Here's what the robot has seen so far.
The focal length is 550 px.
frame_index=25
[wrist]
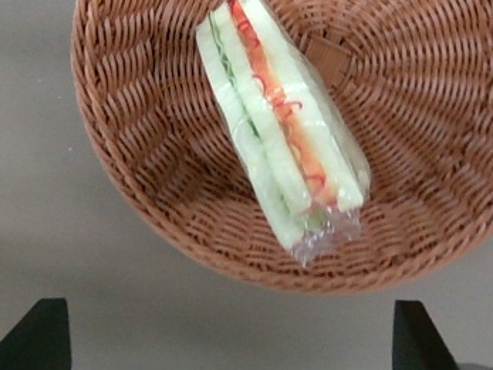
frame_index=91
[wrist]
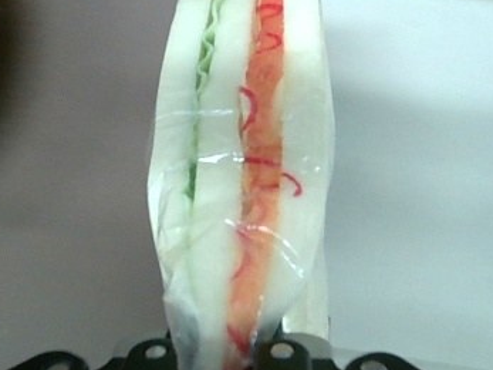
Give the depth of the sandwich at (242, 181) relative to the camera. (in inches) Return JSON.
{"value_in": 5.7}
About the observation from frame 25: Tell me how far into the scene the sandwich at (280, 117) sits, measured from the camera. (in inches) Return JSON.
{"value_in": 11.1}
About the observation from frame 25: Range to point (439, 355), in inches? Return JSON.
{"value_in": 4.7}
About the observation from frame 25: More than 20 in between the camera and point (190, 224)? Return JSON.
{"value": false}
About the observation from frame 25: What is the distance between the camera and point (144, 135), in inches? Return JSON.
{"value_in": 14.2}
